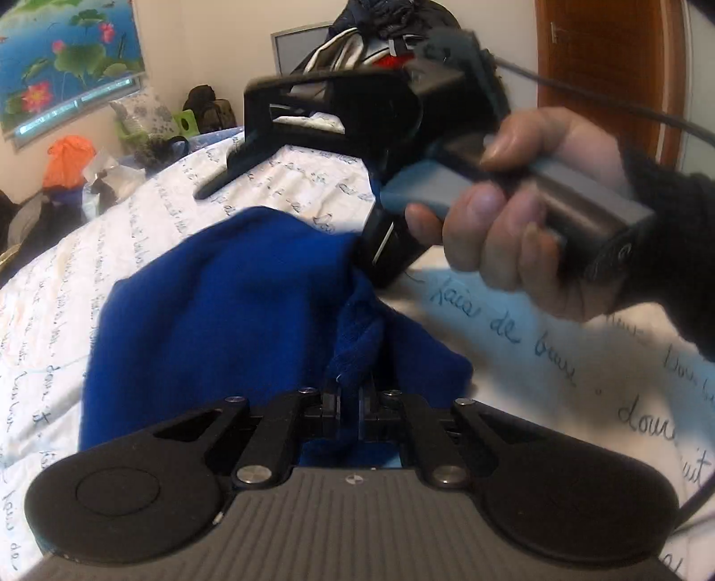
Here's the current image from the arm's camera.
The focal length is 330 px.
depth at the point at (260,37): 1.81 m
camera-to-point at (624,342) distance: 0.17 m
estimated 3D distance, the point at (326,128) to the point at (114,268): 0.35 m
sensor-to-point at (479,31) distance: 1.32 m
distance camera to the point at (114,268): 0.34 m
